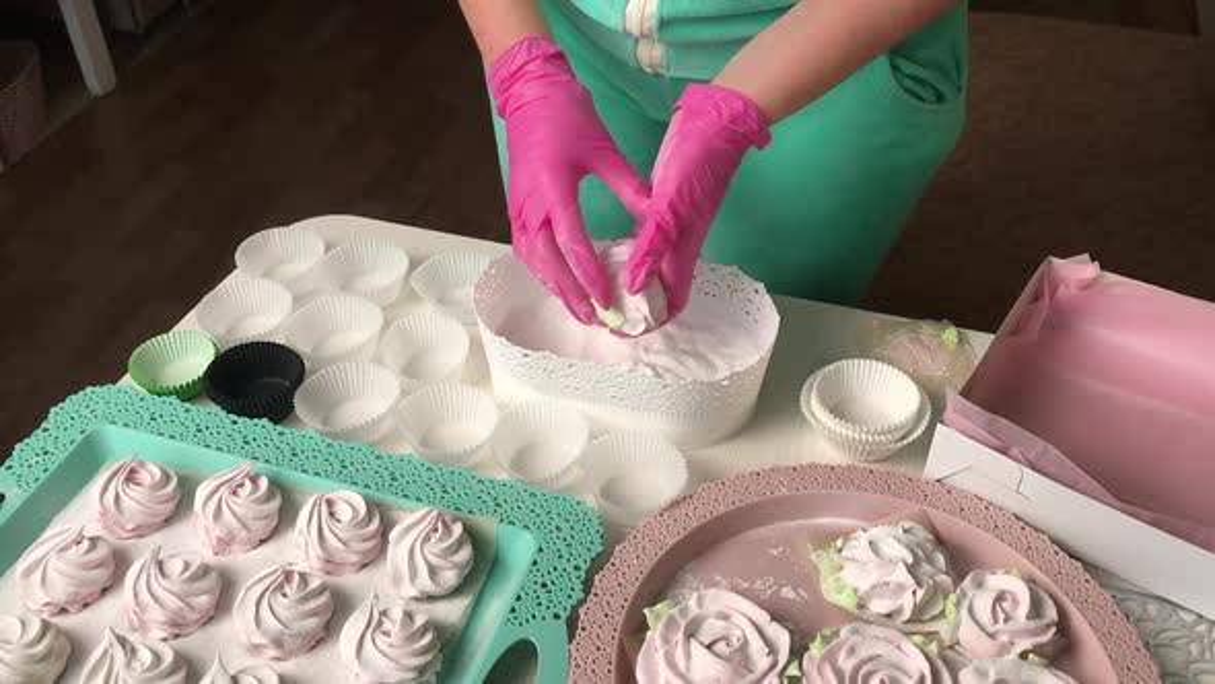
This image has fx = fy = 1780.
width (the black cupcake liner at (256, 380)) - 6.6 centimeters
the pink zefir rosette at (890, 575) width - 7.9 centimeters
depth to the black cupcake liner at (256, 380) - 116.3 centimeters
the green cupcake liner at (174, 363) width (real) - 6.0 centimeters
